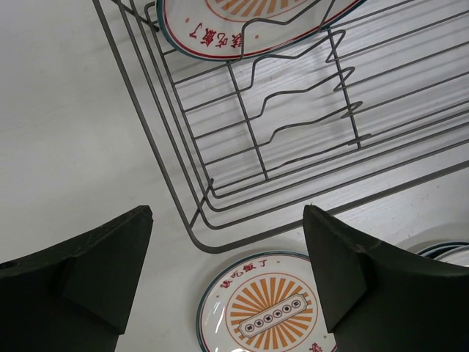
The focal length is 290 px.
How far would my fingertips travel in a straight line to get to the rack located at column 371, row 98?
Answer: approximately 26.9 centimetres
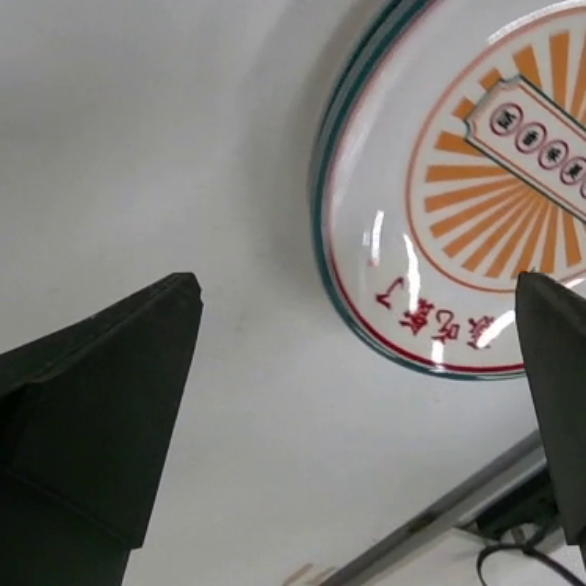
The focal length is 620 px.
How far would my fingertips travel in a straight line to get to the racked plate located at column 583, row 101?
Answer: approximately 13.0 centimetres
